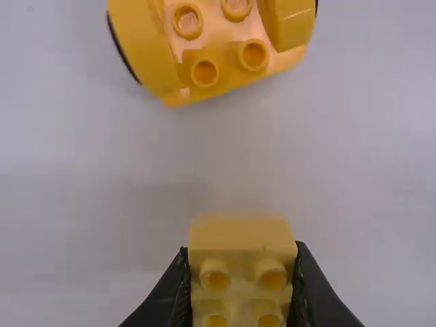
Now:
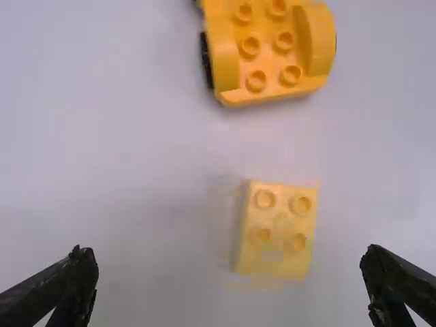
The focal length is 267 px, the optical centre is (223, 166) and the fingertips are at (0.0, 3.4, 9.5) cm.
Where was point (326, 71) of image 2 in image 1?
[304, 41]
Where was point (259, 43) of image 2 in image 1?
[199, 12]
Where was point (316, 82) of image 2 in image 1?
[290, 60]
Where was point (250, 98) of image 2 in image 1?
[198, 97]
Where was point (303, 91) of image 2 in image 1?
[273, 74]
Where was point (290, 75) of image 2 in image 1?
[251, 57]
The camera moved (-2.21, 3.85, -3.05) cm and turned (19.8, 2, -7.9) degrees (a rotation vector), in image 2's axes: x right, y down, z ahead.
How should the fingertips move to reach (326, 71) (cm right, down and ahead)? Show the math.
In image 1: (304, 41)
Lens distortion: small
With the camera's turn undone = (304, 41) rotated by (-19.8, -2, 7.9) degrees = (296, 152)
Shift in y = 152 − 71 = 81 px
Pixels from centre = 152 − 166 = -14 px
Depth = (focal length × move down − pixels from centre × move ahead) ÷ shift = (267 × 3.85 − (-14) × (-3.05)) ÷ 81 = (1027.95 − 42.7) ÷ 81 = 985.25 ÷ 81 = 12.2 cm
Right of the camera = (x − centre x) × depth ÷ focal length = (326 − 223) × 12.2 ÷ 267 = 4.7 cm
Down from the camera = (y − centre y) × depth ÷ focal length = (71 − 166) × 12.2 ÷ 267 = -4.3 cm
Offset = (right, down, depth) − fingertips = (4.7, -4.3, 12.2) − (0.0, 3.4, 9.5) = (4.7, -7.7, 2.7) cm
Would closing now pinch that exact spot? no
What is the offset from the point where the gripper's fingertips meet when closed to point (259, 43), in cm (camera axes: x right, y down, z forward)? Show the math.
In image 1: (199, 12)
Lens distortion: small
With the camera's turn undone = (199, 12) rotated by (-19.8, -2, 7.9) degrees = (206, 116)
Shift in y = 116 − 43 = 73 px
Pixels from centre = 116 − 166 = -50 px
Depth = (focal length × move down − pixels from centre × move ahead) ÷ shift = (267 × 3.85 − (-50) × (-3.05)) ÷ 73 = (1027.95 − 152.5) ÷ 73 = 875.45 ÷ 73 = 12.0 cm
Right of the camera = (x − centre x) × depth ÷ focal length = (259 − 223) × 12.0 ÷ 267 = 1.6 cm
Down from the camera = (y − centre y) × depth ÷ focal length = (43 − 166) × 12.0 ÷ 267 = -5.5 cm
Offset = (right, down, depth) − fingertips = (1.6, -5.5, 12.0) − (0.0, 3.4, 9.5) = (1.6, -8.9, 2.5) cm
Would closing now pinch that exact spot? no
